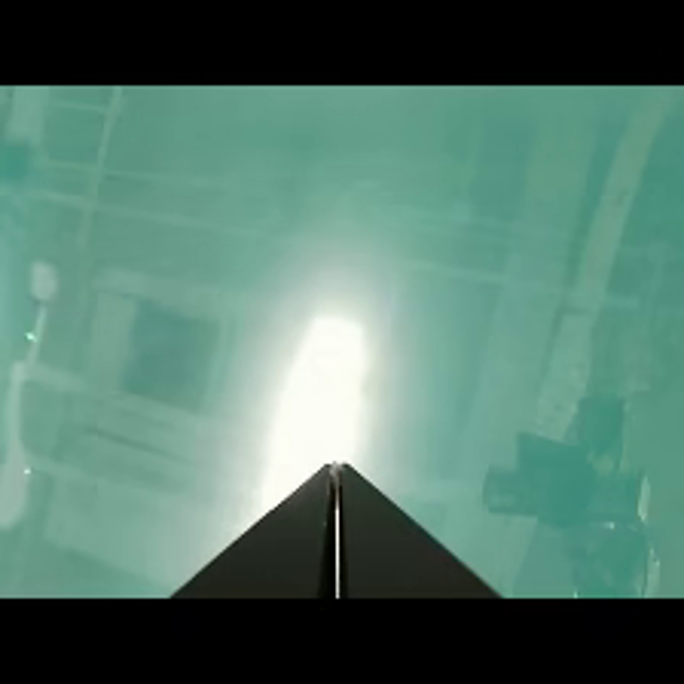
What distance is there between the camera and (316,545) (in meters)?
0.13

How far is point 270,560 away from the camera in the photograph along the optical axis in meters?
0.12

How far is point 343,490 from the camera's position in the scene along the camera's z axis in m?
0.15
